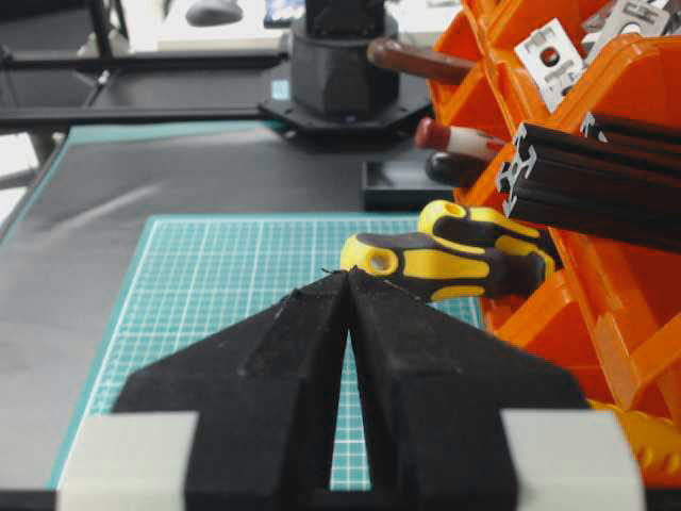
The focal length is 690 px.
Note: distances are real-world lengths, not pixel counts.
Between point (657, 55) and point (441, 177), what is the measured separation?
0.576ft

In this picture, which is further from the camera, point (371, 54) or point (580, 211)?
point (371, 54)

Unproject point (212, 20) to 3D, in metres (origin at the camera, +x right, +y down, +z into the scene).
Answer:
(-0.196, -0.385, 1.088)

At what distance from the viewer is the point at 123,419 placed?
0.07 metres

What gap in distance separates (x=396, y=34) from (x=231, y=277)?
12.47 inches

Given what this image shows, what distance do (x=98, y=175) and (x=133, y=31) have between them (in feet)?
2.17

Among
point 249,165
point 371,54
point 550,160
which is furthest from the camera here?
point 249,165

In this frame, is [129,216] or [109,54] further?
[109,54]

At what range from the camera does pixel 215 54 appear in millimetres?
863

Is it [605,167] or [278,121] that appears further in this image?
[278,121]

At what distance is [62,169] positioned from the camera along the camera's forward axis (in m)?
0.68

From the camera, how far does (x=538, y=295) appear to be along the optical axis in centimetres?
27.8

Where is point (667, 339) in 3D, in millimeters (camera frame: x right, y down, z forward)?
(74, 16, 154)

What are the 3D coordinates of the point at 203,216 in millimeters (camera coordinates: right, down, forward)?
(-119, -44, 620)

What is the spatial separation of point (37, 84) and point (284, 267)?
520 millimetres

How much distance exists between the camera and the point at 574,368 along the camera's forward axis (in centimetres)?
27.9

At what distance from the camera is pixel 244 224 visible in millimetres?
611

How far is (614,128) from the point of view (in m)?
0.20

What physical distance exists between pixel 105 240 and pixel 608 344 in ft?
1.66

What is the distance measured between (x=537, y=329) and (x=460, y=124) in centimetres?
20.3

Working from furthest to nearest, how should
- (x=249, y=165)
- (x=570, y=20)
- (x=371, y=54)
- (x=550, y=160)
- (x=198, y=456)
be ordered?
(x=249, y=165) → (x=371, y=54) → (x=570, y=20) → (x=550, y=160) → (x=198, y=456)

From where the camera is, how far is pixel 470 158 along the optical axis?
37.4 cm

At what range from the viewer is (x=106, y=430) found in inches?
2.77
